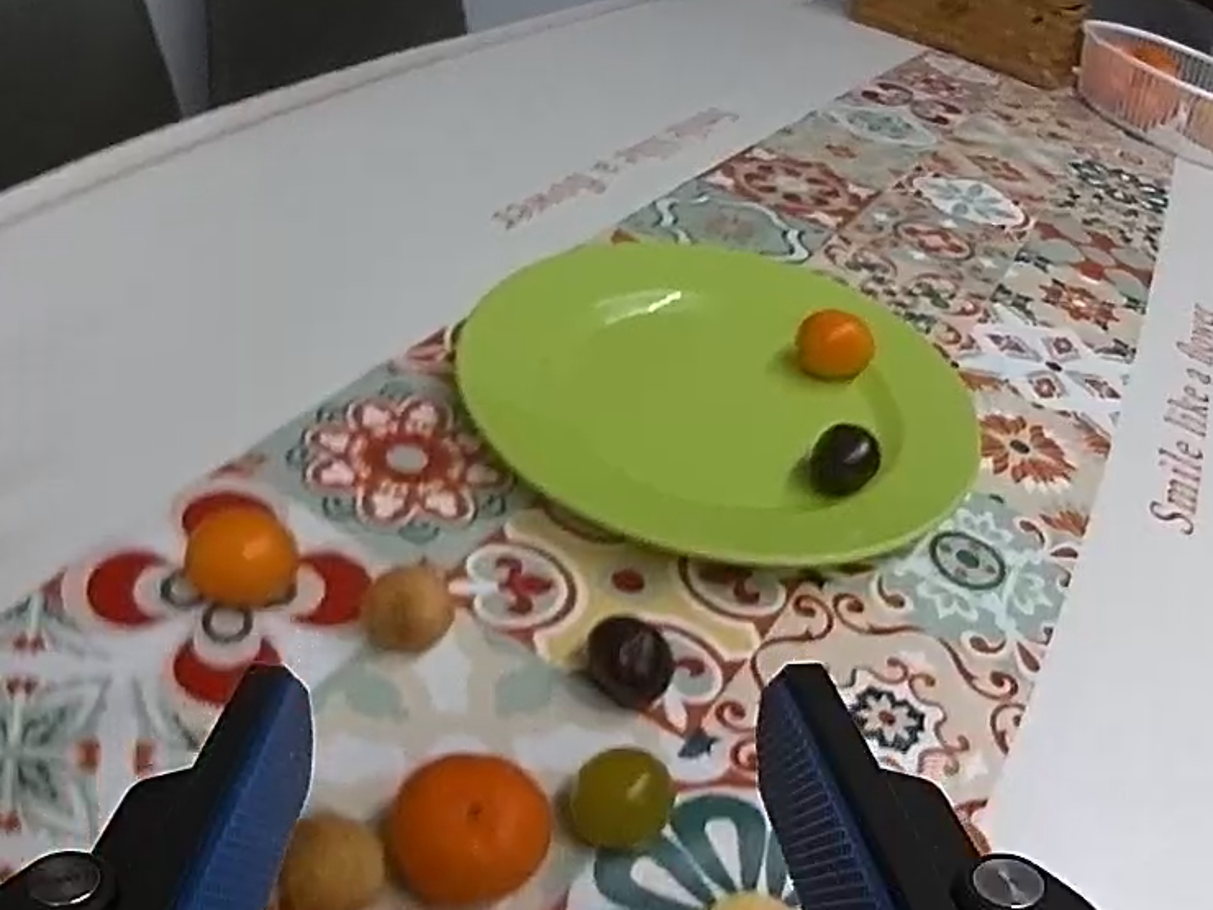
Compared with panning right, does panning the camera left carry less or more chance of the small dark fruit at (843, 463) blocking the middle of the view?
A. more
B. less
B
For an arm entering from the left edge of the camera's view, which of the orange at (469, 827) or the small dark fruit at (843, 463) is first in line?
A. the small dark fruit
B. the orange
B
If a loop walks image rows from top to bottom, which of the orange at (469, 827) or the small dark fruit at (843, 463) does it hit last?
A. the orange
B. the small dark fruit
A
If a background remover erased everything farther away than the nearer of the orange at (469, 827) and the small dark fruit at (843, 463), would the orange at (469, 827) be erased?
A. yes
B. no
B
